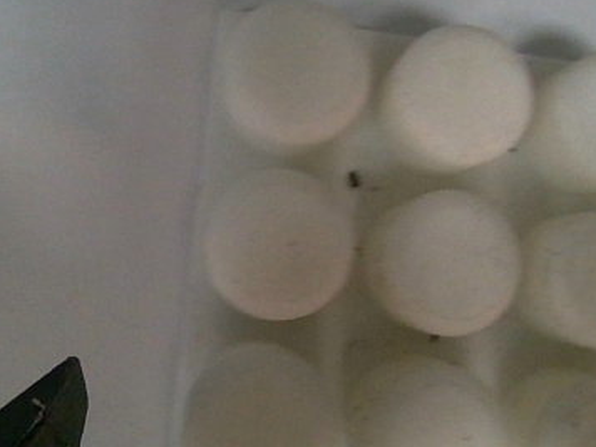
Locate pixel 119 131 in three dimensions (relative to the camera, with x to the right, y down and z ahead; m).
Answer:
(-0.039, -0.020, 0.147)

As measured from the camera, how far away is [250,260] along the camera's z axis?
11.6 cm

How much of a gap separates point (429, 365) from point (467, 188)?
0.04 meters

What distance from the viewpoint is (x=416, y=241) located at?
11.9cm

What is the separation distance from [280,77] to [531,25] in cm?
7.7

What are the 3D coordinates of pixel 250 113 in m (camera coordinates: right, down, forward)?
(-0.009, -0.020, 0.122)

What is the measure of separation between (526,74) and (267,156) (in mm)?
55

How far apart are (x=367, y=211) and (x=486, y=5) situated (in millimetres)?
66

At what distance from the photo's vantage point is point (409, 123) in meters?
0.12

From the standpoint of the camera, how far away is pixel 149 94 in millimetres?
149

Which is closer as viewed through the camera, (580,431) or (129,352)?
(580,431)

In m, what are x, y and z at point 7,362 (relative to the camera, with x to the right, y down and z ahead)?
(-0.061, 0.029, 0.139)

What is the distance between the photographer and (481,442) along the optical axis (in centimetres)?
11.5

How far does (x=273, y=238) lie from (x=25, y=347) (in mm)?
62

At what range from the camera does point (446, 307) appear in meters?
0.12

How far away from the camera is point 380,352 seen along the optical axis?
0.434 ft

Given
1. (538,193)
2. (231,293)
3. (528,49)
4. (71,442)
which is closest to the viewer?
(71,442)

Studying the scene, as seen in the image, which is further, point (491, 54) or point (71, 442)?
point (491, 54)

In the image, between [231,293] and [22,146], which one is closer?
[231,293]

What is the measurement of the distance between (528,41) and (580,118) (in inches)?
1.73

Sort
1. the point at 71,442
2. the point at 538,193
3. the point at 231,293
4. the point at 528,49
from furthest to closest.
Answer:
the point at 528,49, the point at 538,193, the point at 231,293, the point at 71,442

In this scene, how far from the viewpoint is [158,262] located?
0.14 m

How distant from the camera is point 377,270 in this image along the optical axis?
121 mm
